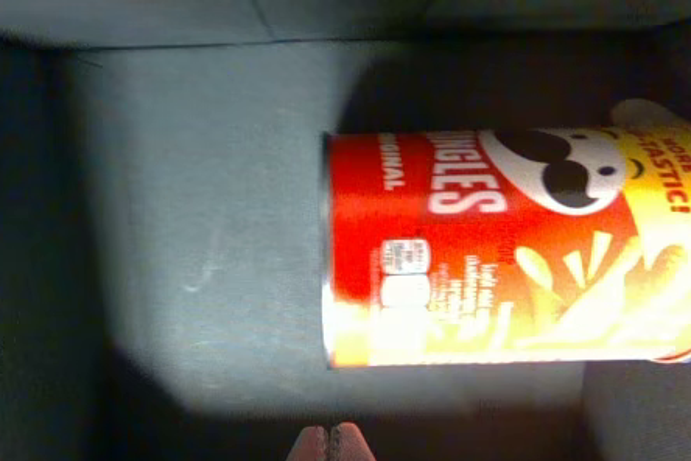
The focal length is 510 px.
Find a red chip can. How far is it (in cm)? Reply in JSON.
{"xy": [550, 243], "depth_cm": 11.7}
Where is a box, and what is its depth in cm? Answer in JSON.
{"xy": [100, 131], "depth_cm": 17.6}
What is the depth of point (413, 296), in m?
0.117
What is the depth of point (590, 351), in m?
0.127
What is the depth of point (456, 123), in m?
0.176
